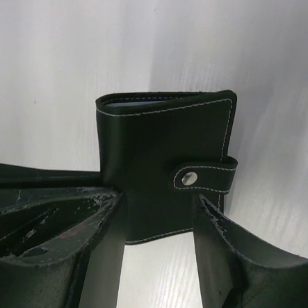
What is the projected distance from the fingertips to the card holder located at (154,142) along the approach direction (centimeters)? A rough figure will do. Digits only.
2

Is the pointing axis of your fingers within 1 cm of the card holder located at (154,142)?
no

